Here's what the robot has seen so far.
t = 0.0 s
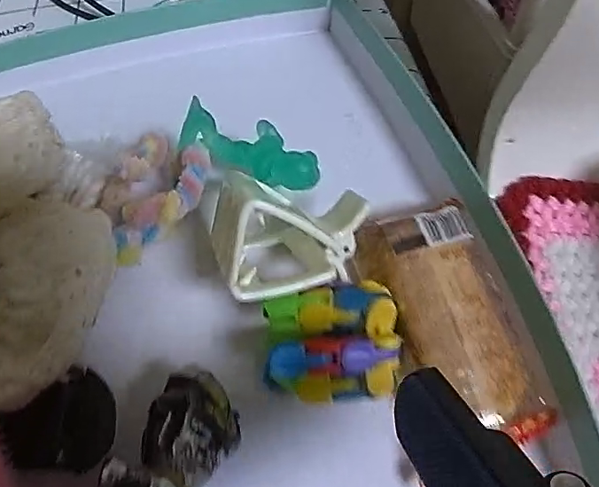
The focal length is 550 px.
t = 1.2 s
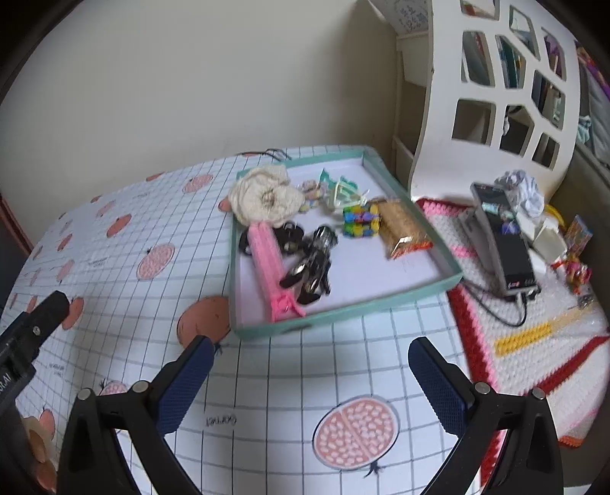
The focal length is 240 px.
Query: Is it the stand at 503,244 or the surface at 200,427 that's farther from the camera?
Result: The stand at 503,244
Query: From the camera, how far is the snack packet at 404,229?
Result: Approximately 24.9 cm
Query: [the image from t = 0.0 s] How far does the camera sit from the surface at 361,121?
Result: Approximately 25.2 cm
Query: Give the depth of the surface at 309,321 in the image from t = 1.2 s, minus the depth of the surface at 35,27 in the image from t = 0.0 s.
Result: -8.7 cm
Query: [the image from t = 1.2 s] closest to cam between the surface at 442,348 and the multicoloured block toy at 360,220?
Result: The surface at 442,348
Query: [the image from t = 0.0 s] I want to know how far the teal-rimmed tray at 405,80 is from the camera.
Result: Approximately 23.4 cm
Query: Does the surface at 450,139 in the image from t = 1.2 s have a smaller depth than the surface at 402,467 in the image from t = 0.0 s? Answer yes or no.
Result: No
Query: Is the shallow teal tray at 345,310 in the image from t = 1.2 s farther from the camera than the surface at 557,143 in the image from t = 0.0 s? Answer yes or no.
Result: No
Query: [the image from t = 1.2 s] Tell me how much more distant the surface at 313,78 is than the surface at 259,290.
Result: Approximately 16.7 cm
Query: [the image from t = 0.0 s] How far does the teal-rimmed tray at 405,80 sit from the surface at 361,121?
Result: Approximately 3.0 cm
